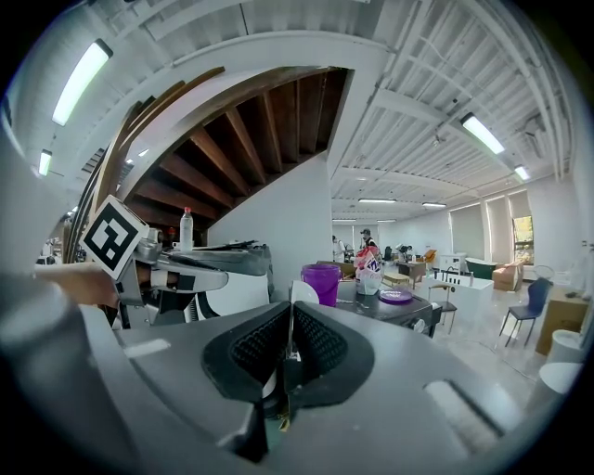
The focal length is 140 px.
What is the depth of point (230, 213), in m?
1.791
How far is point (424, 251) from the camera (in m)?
3.976
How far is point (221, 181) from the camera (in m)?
1.325
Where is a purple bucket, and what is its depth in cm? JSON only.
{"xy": [322, 277], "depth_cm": 51.4}
